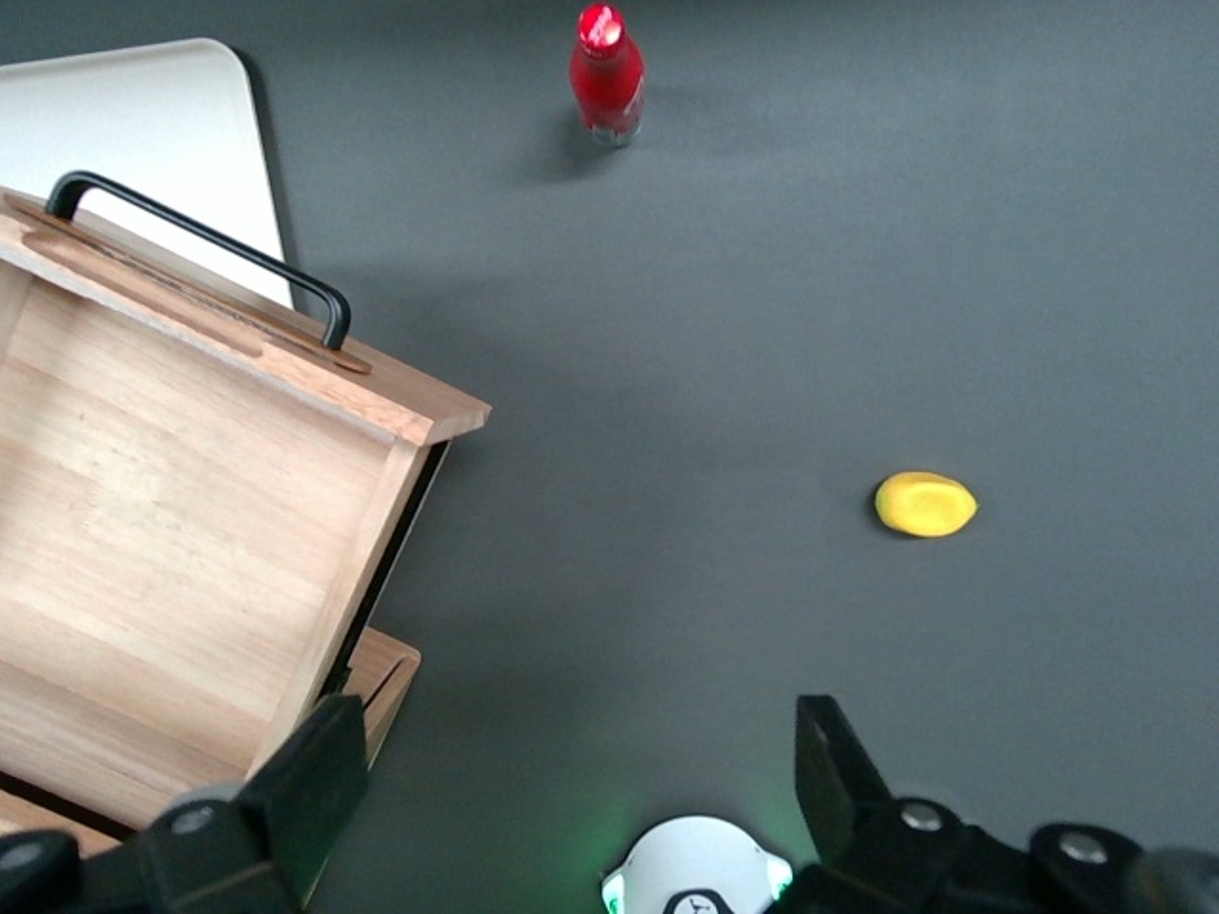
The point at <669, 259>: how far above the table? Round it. Its height is 0.00 m.
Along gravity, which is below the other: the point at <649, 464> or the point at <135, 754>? The point at <649, 464> is lower.
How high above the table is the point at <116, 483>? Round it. It's 0.21 m up.
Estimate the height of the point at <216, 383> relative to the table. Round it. It's 0.21 m up.
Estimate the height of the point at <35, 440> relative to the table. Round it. It's 0.21 m up.
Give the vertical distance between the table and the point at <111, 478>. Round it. Its height is 0.21 m.
